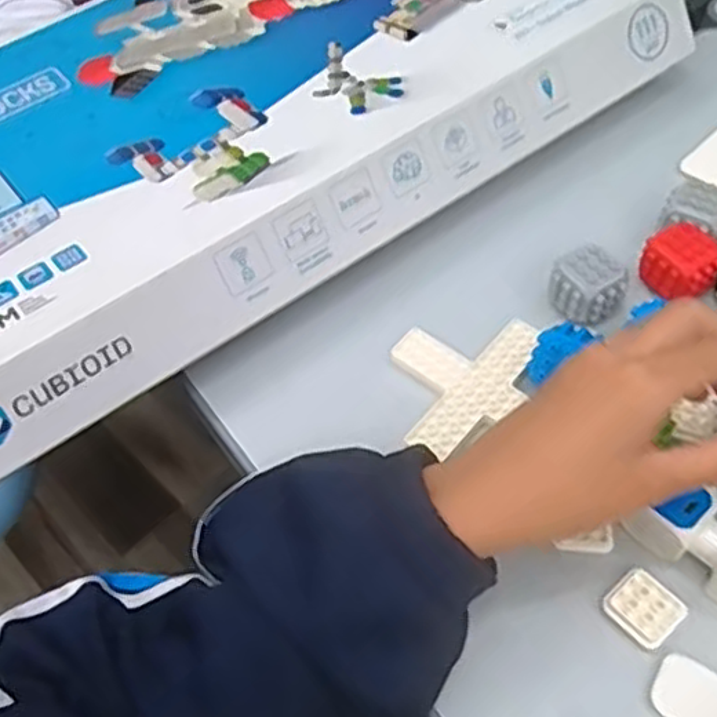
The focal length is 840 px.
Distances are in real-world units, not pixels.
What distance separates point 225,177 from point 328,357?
0.12 meters

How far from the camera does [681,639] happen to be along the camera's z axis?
38.7cm

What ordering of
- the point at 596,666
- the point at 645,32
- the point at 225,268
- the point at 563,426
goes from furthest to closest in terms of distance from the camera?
the point at 645,32
the point at 225,268
the point at 596,666
the point at 563,426

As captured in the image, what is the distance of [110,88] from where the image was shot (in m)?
0.54

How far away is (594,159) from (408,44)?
14.6 cm

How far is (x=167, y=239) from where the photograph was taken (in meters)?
0.43

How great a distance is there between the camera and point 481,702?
1.224ft

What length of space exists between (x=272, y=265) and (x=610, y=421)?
0.654ft

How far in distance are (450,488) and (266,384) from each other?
6.31 inches

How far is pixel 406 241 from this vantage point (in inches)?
20.88

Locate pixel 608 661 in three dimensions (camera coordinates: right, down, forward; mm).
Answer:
(106, 129, 382)

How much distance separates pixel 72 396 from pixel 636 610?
0.920 ft

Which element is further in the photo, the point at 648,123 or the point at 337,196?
the point at 648,123

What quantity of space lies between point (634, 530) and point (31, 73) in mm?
471

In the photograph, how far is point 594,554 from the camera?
0.41 meters

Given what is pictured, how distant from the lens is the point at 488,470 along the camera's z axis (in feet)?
1.15

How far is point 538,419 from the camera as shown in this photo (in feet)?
1.16

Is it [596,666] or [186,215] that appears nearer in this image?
[596,666]

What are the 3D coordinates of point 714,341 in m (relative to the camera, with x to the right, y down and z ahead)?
(0.145, -0.008, 0.361)

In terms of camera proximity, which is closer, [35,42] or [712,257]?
[712,257]

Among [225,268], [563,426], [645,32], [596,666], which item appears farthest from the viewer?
[645,32]

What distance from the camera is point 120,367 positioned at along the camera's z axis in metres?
0.42

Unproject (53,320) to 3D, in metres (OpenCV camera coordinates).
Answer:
(-0.154, -0.019, 0.406)
